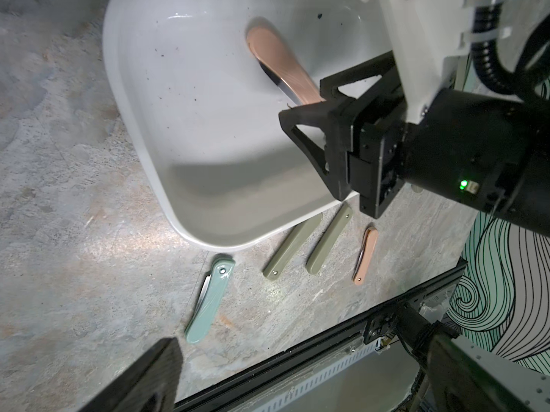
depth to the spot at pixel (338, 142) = 15.3 cm.
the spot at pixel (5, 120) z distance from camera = 16.6 cm.
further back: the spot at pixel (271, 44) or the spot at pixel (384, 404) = The spot at pixel (384, 404).
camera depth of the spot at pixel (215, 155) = 22.7 cm.
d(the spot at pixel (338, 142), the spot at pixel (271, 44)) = 10.7 cm.
